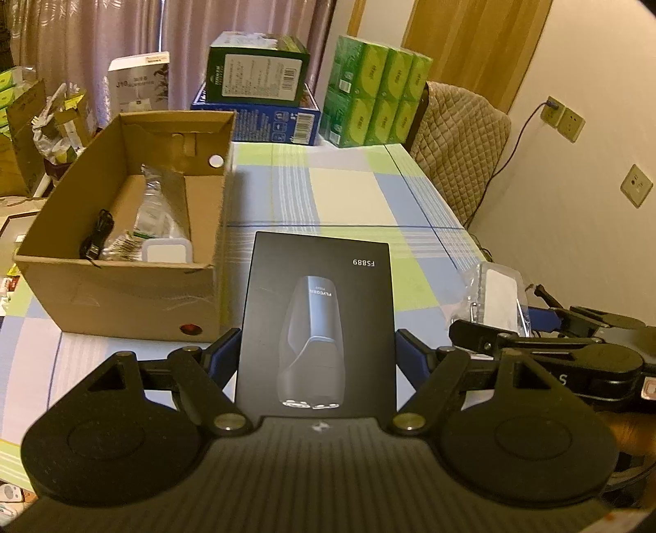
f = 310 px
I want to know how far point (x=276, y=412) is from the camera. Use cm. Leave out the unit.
12.3
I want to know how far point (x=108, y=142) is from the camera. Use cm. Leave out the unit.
37.0
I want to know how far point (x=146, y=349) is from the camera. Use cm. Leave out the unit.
29.0
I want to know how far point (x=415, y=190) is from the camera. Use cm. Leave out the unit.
64.0
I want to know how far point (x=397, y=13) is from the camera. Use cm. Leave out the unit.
66.1
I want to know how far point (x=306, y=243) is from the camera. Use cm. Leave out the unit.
16.7
